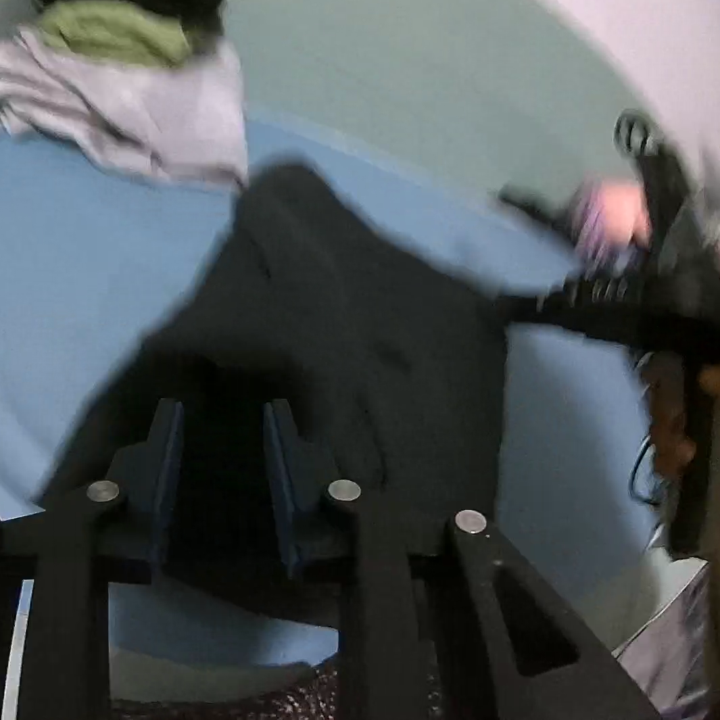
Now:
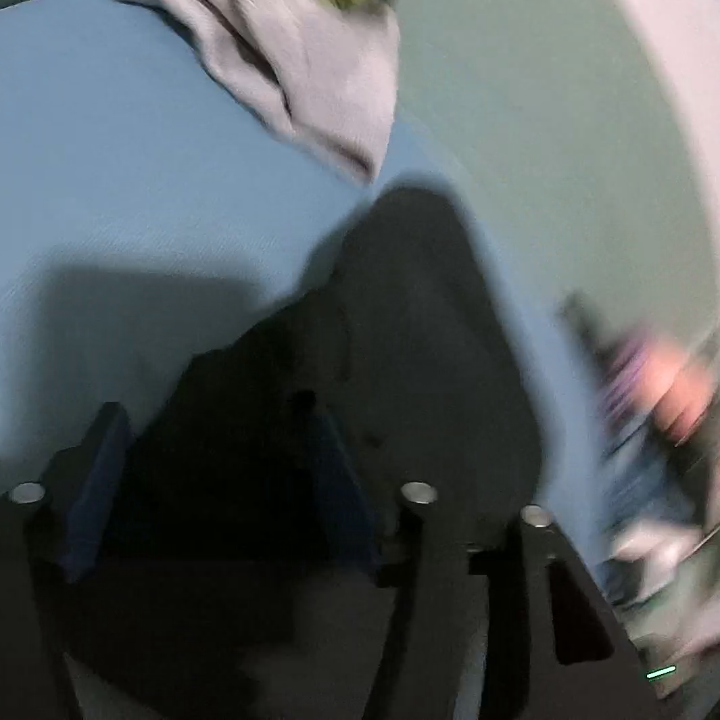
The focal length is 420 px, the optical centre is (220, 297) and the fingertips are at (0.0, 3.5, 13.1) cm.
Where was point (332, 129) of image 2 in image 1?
[197, 162]
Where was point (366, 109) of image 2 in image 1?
[217, 135]
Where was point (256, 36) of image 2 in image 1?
[114, 123]
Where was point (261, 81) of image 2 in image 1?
[133, 154]
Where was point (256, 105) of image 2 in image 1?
[137, 174]
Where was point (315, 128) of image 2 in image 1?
[184, 167]
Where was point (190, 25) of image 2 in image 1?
[69, 137]
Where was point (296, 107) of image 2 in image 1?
[164, 160]
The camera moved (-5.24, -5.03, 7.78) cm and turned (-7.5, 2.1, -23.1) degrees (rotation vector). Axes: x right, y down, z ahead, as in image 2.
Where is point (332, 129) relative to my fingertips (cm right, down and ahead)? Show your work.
Same point in image 1: (197, 162)
Lens distortion: too large to triangulate
Depth by eye ~ 26.2 cm
Right of the camera ~ 7.7 cm
Down from the camera ~ -11.4 cm
Offset = (right, down, depth) - fingertips = (7.7, -11.4, 26.2) - (0.0, 3.5, 13.1) = (7.7, -14.9, 13.1) cm
Would the fingertips close on that exact spot? no
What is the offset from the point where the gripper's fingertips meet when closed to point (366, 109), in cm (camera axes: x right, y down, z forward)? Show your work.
Same point in image 1: (217, 135)
Lens distortion: too large to triangulate
Depth by eye ~ 26.4 cm
Right of the camera ~ 10.4 cm
Down from the camera ~ -13.4 cm
Offset = (right, down, depth) - fingertips = (10.4, -13.4, 26.4) - (0.0, 3.5, 13.1) = (10.4, -16.9, 13.3) cm
Would the fingertips close on that exact spot? no
